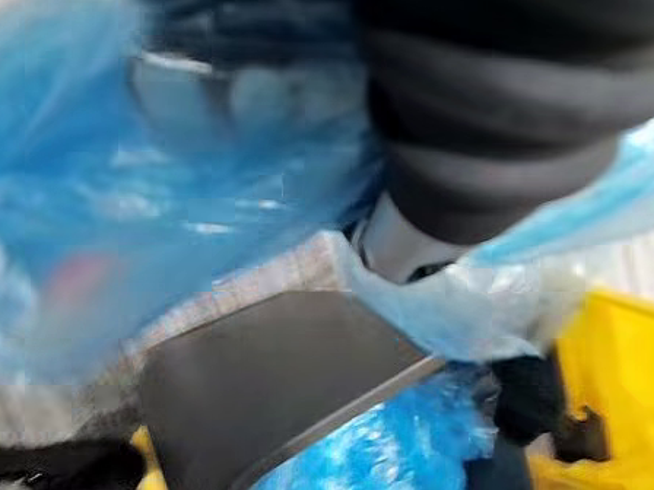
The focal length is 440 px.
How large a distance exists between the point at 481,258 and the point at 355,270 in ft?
0.141

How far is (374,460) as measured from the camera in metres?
0.363

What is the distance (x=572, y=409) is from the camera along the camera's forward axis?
0.343m

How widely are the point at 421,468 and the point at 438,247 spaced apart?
1.124ft

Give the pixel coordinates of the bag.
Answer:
[59,191]

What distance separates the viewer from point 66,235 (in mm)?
107

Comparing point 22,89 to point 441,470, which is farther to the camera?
point 441,470

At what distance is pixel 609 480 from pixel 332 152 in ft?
1.195

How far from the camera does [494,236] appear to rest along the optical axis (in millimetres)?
86

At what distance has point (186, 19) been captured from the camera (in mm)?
72

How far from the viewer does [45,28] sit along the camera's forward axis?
0.080 metres

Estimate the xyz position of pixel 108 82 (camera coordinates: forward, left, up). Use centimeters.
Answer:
(8.4, 4.2, 3.2)

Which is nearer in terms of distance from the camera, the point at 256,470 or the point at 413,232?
the point at 413,232

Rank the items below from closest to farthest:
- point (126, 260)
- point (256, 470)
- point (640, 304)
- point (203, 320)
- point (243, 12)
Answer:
1. point (243, 12)
2. point (126, 260)
3. point (256, 470)
4. point (640, 304)
5. point (203, 320)

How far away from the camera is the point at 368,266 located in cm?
10.7

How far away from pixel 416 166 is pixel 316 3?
30 mm

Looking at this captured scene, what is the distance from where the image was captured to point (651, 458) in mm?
313

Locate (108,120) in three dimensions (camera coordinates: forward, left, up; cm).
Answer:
(9.1, 4.6, 2.6)
